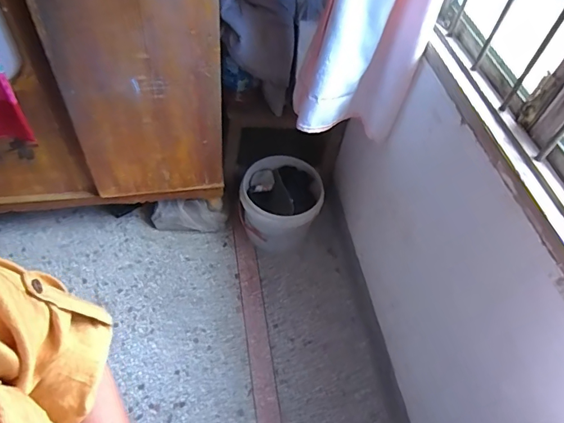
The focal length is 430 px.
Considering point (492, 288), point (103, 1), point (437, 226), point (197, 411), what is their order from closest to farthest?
point (103, 1) → point (492, 288) → point (437, 226) → point (197, 411)

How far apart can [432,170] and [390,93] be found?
0.703 feet

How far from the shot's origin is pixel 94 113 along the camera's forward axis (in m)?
1.068

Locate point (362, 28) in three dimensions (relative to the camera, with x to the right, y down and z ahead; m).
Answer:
(0.170, -0.384, 0.896)

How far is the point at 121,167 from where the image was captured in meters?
1.221

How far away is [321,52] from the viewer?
0.934 m

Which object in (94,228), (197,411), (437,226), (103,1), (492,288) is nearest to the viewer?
(103,1)

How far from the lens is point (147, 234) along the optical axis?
1523 millimetres

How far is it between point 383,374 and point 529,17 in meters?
1.007

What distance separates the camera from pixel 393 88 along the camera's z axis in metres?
1.037

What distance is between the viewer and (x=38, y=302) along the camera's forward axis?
13.26 inches

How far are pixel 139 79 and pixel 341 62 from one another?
468 mm

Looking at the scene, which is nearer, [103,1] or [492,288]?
[103,1]

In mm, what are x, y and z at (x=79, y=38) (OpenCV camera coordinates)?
(-439, -376, 922)

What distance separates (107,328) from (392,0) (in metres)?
0.812

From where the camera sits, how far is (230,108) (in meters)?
1.353

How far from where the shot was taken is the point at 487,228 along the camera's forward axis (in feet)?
3.197

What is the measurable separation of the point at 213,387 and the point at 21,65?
3.184ft

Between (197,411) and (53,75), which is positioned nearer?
(53,75)

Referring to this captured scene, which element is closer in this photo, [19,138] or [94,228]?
[19,138]

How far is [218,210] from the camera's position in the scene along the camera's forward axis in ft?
4.910

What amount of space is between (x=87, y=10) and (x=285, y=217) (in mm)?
752

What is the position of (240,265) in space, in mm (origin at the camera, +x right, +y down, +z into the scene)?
(-144, 185, 1493)
